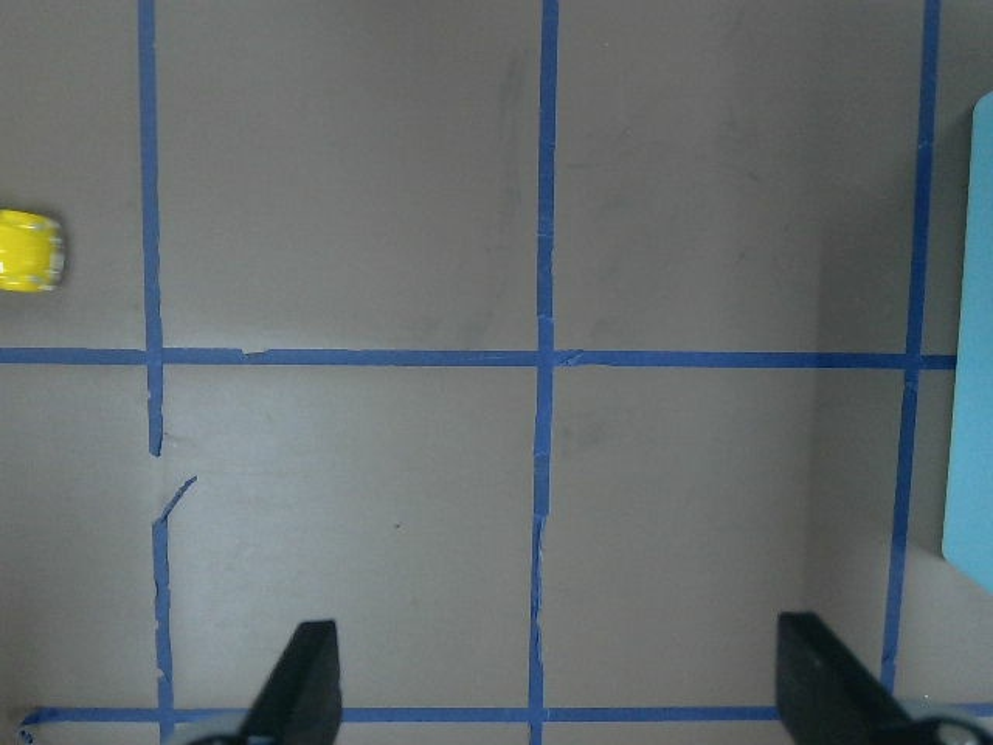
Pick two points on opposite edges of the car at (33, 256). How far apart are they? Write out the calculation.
True span ≈ 4.8 cm
Opposite edges: (33, 213), (33, 292)
Span in pixels = 292 − 213 = 79 px
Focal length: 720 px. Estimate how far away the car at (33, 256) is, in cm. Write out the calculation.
Depth = focal length × true span ÷ span in pixels = 720 × 4.8 ÷ 79 = 43.7 cm
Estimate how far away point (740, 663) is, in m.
0.48
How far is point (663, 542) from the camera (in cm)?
47.5
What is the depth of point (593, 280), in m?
0.46
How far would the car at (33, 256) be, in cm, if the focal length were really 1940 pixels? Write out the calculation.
Depth = focal length × true span ÷ span in pixels = 1940 × 4.8 ÷ 79 = 117.9 cm
